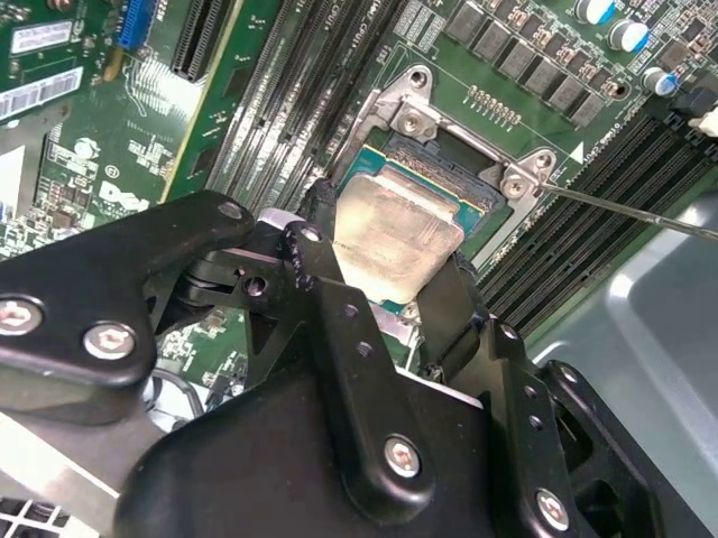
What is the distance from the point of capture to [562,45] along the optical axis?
0.141 m

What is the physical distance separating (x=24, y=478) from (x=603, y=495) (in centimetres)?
10.2

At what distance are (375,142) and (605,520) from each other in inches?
5.03

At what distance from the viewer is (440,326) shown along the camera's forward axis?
139 millimetres

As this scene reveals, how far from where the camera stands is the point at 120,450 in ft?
0.188

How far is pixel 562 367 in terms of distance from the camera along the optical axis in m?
0.115

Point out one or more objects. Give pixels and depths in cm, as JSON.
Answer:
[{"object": "cpu", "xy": [394, 230], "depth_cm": 14.3}, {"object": "thin metal lever rod", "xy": [635, 213], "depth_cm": 12.4}]

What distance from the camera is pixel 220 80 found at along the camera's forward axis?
0.125 meters

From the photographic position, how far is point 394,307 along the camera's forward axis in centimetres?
16.6

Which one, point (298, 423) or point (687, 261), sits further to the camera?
point (687, 261)

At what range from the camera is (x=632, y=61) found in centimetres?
14.4

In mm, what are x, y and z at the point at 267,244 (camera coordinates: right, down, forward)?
(-22, -6, 111)

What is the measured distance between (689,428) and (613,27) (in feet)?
0.427

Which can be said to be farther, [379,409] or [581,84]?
[581,84]

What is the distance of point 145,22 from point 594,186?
0.543 feet

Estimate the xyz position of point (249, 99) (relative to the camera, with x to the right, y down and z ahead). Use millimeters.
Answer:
(-37, -57, 151)

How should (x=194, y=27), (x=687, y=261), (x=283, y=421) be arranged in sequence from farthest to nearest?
(x=687, y=261), (x=194, y=27), (x=283, y=421)

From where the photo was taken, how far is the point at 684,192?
6.58 inches
